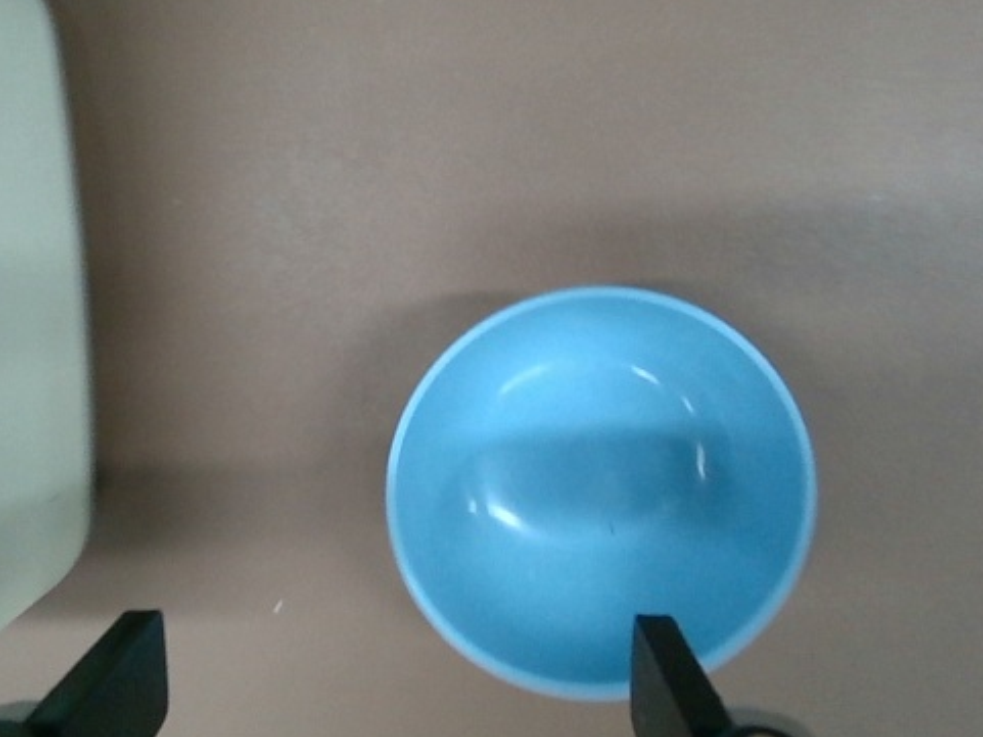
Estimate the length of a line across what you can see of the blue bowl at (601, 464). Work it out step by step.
True span ~ 13.3 cm
Edges: (397, 556), (803, 424)
Apparent span = sqrt((803 - 397)**2 + (556 - 424)**2) = 427 px
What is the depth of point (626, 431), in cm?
28.9
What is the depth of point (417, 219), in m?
0.291
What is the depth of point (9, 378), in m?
0.231
